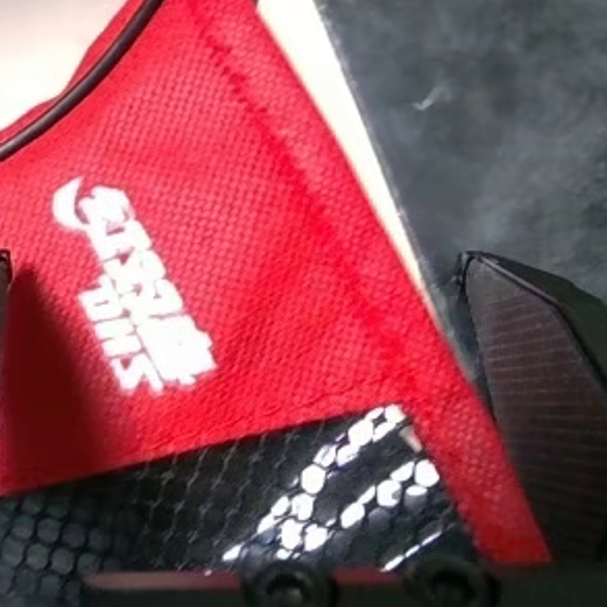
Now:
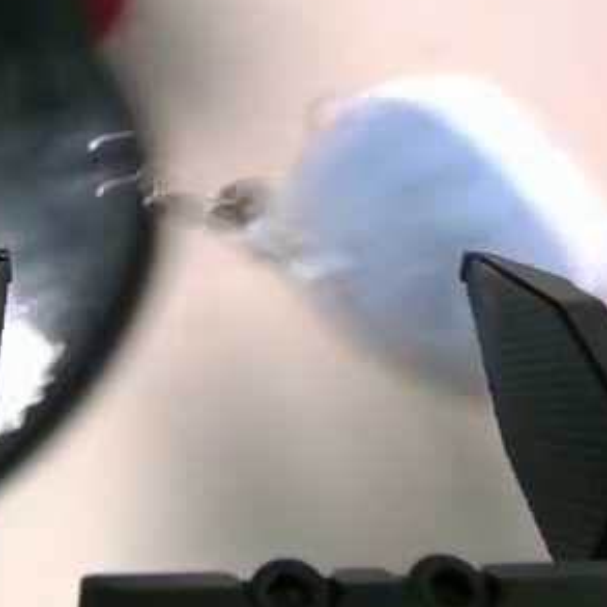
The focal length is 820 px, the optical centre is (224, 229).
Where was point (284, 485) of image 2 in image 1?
out of view
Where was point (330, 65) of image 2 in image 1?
out of view
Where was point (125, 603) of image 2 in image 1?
on the gripper
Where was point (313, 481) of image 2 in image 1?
out of view
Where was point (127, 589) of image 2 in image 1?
on the gripper
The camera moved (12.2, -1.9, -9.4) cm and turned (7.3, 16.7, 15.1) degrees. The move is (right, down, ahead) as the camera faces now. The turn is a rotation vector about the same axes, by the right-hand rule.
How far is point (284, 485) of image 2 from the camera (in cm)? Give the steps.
Match in image 1: out of view, so can't triangulate
Depth ~ 23.4 cm
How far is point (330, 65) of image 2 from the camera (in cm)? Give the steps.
Match in image 1: out of view, so can't triangulate
Depth ~ 25.0 cm
